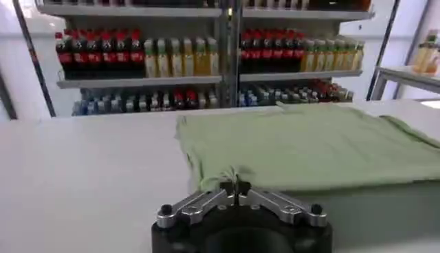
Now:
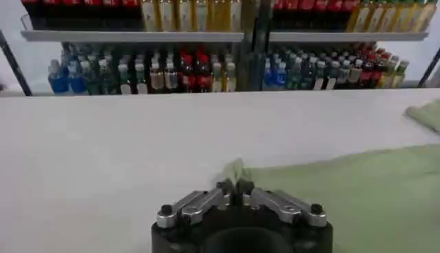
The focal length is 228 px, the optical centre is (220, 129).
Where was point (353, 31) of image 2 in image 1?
[305, 71]
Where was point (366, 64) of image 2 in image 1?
[321, 95]
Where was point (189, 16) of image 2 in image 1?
[180, 66]
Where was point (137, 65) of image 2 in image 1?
[140, 103]
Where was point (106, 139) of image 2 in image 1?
[135, 130]
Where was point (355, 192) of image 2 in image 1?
[254, 144]
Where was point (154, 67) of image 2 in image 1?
[153, 103]
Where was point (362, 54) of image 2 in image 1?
[317, 88]
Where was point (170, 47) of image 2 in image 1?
[166, 90]
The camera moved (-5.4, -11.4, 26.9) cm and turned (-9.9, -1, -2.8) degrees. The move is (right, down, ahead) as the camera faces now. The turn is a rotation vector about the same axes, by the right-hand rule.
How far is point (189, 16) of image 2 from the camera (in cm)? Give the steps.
In image 1: (180, 66)
Lens distortion: small
Without the rotation = (180, 66) rotated by (9.9, 1, 2.8) degrees = (186, 19)
Parallax in x = 186 - 189 = -3 px, too small to triangulate
Estimated depth: about 95.7 cm
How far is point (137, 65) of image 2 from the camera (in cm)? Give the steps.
In image 1: (140, 103)
Lens distortion: small
Without the rotation = (140, 103) rotated by (9.9, 1, 2.8) degrees = (144, 58)
Parallax in x = 144 - 137 = 7 px, too small to triangulate
Estimated depth: about 104.4 cm
